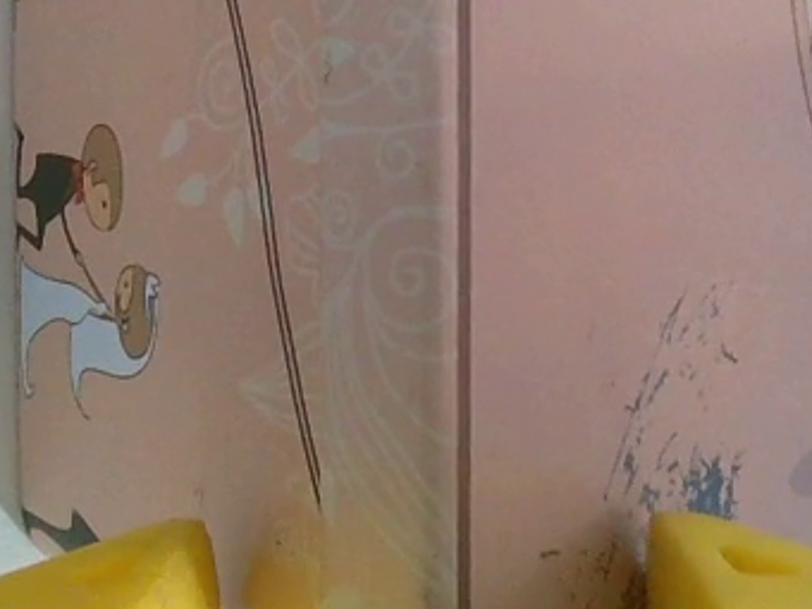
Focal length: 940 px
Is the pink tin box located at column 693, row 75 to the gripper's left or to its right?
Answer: Looks like right.
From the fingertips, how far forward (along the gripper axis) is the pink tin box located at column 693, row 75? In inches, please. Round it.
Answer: About 1 in.
